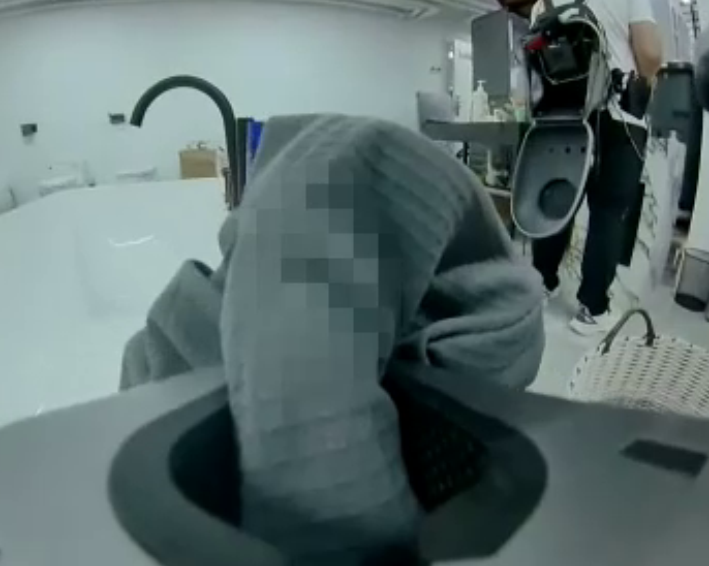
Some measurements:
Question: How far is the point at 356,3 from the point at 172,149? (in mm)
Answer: Roughly 2960 mm in a straight line.

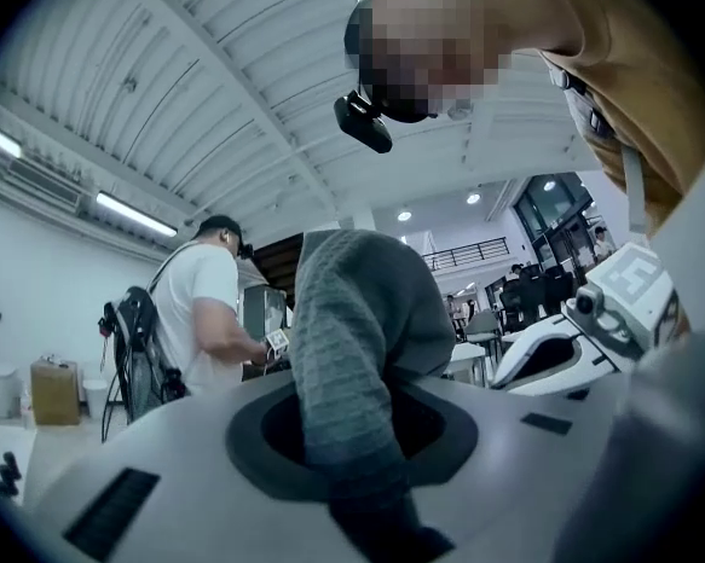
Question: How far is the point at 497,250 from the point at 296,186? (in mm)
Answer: Roughly 8415 mm in a straight line.

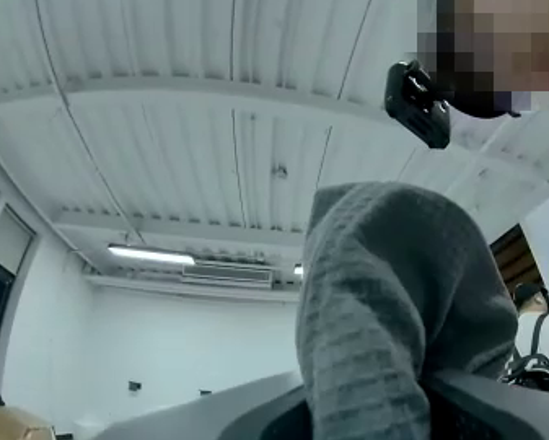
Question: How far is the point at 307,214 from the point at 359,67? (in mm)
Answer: Roughly 1589 mm in a straight line.

